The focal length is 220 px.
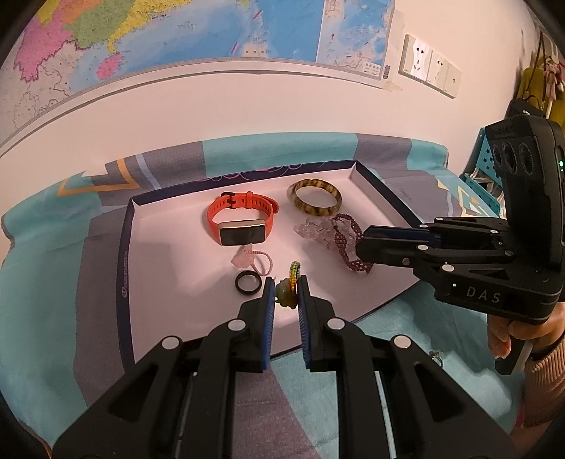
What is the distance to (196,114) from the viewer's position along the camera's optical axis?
237 mm

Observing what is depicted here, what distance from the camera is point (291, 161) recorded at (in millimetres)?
317

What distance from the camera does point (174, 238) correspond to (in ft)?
0.641

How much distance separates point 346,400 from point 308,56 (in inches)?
13.47

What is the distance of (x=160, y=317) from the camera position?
141 mm

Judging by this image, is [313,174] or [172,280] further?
[313,174]

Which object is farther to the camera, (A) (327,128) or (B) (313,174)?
(A) (327,128)

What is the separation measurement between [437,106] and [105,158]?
0.671 m

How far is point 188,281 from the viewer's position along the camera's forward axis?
6.61 inches

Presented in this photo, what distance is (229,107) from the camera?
24.9 centimetres

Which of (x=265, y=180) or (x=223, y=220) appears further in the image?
(x=265, y=180)

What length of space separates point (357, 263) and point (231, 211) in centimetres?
14.2

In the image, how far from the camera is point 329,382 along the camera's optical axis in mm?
125

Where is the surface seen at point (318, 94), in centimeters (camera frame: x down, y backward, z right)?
(-20.1, -28.0, 5.2)

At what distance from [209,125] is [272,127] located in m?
0.092

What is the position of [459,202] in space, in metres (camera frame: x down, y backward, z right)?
(-0.048, -0.317, 0.338)

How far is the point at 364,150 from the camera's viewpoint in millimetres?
362

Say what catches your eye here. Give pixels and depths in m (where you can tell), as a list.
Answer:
- pink cord charm (253, 260)
- jade charm (288, 295): 0.116 m
- shallow white tray (124, 268): 0.141 m
- maroon beaded bracelet (348, 244)
- black ring (248, 282)
- small silver ring (436, 355)
